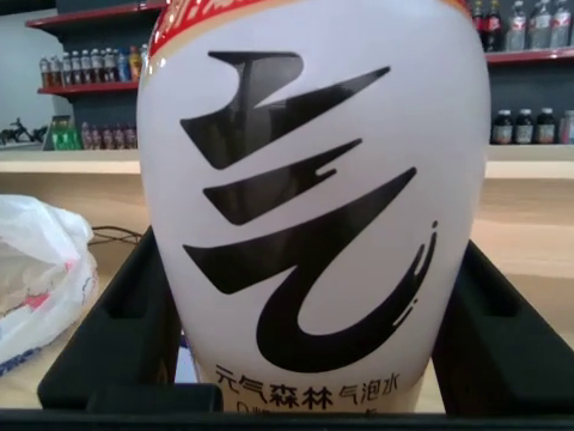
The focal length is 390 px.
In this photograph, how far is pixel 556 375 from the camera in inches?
2.69

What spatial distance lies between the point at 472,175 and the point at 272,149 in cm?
3.7

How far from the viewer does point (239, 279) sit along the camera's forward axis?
0.070 meters

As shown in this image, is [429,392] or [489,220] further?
[489,220]

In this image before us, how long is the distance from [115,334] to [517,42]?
2.040 m

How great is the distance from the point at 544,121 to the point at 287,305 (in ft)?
6.462

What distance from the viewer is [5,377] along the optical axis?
0.383 m

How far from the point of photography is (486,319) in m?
0.080

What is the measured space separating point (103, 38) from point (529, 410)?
2510 mm

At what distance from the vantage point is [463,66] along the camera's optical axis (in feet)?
0.208

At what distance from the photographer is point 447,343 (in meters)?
0.089

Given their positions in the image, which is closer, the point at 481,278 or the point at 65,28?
the point at 481,278

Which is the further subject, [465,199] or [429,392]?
[429,392]

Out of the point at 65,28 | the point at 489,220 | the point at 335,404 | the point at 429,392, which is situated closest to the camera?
the point at 335,404

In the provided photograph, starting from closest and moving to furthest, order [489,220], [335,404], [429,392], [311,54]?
[311,54]
[335,404]
[429,392]
[489,220]

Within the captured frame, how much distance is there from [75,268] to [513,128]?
1829 millimetres

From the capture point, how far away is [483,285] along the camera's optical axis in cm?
9.1

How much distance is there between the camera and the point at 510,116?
1.777 meters

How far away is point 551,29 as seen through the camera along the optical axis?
5.351ft

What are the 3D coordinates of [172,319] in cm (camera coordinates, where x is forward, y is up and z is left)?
(8.8, -2.4, 2.6)

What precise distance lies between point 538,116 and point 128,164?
1.771 m

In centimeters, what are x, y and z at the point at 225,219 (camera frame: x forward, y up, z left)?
(6.6, -0.1, 1.0)

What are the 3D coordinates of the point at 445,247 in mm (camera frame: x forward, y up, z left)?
(73, -6, -29)
